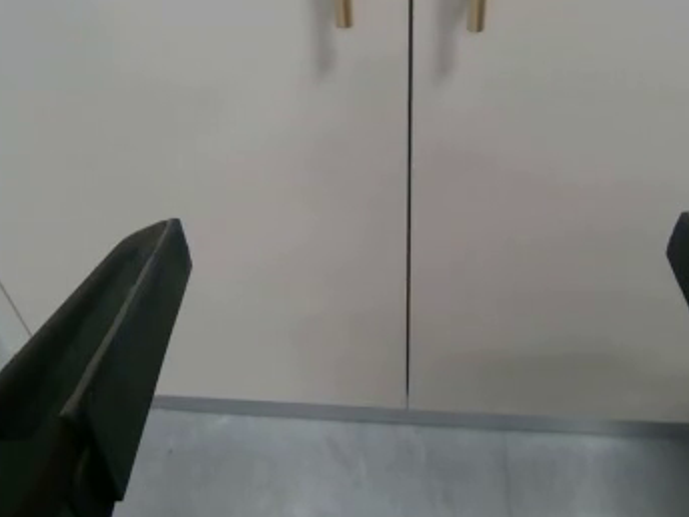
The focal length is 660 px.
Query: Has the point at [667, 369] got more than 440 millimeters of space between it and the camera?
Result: Yes.
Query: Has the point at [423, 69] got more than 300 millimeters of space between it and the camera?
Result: Yes.
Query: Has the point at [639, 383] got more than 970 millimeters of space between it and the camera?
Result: No.
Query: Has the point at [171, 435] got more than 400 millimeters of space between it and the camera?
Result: Yes.
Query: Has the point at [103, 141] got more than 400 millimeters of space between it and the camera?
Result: Yes.
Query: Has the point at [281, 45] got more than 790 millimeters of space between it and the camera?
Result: No.
